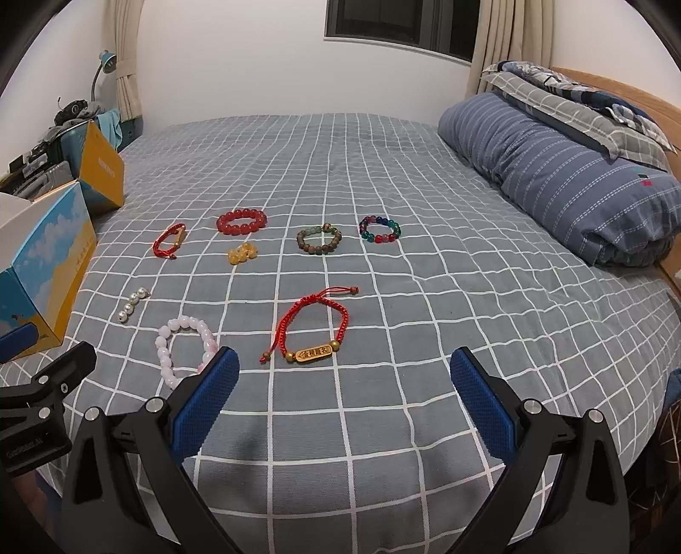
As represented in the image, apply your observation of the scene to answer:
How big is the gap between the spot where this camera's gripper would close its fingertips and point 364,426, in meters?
0.07

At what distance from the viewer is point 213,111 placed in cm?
93.7

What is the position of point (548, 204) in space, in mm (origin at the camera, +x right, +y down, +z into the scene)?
(400, -146, 394)

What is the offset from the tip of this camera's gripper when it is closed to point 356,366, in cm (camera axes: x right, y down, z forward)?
(0.6, 3.3, 6.7)

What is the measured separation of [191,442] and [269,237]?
0.29 metres

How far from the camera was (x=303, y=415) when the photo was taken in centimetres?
15.9

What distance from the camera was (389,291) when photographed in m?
0.26

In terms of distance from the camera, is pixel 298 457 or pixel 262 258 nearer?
pixel 298 457

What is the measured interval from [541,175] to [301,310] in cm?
53.3

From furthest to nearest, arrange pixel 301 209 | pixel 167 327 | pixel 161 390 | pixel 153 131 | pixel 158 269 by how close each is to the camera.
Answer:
pixel 153 131
pixel 301 209
pixel 158 269
pixel 167 327
pixel 161 390

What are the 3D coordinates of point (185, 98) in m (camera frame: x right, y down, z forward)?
(-0.777, -0.860, 0.863)

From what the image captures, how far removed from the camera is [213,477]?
0.11 metres

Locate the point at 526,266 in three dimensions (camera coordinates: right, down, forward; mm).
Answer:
(255, -16, 311)

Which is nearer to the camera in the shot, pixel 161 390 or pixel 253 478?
pixel 253 478

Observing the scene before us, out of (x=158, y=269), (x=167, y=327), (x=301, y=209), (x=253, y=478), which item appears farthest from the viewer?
(x=301, y=209)

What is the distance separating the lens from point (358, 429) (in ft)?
0.51

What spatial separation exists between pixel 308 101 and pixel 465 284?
1.09 m

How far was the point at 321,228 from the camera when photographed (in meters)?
0.34

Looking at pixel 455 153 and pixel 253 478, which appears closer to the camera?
pixel 253 478

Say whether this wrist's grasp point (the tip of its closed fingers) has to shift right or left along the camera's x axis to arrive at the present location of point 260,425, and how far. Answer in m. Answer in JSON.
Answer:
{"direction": "left", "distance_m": 0.059}

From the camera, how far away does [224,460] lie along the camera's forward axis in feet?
0.41

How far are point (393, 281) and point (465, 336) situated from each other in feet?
0.31

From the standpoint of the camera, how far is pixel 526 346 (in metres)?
0.21

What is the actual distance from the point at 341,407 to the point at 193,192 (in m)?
0.49

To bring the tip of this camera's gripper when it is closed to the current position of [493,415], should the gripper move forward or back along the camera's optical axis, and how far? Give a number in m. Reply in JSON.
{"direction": "back", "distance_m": 0.061}

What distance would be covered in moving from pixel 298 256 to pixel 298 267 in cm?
2.0

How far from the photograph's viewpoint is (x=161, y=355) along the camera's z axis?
17.6cm
